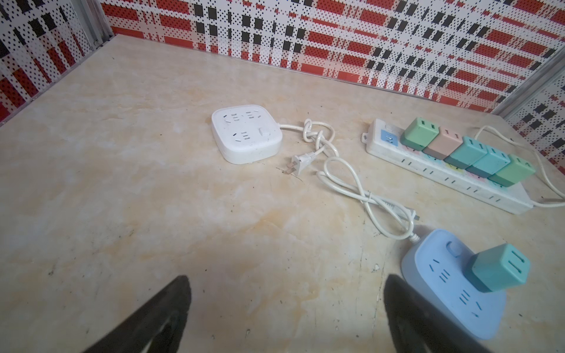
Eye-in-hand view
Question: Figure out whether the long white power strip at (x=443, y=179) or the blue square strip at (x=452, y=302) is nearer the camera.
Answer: blue square strip

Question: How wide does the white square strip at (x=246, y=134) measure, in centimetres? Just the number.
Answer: 10.4

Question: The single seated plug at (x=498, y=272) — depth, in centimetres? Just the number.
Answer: 20.8

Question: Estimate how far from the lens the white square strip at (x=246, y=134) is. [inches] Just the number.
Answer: 11.8

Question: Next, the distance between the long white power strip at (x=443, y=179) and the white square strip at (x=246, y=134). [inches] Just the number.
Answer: 14.3

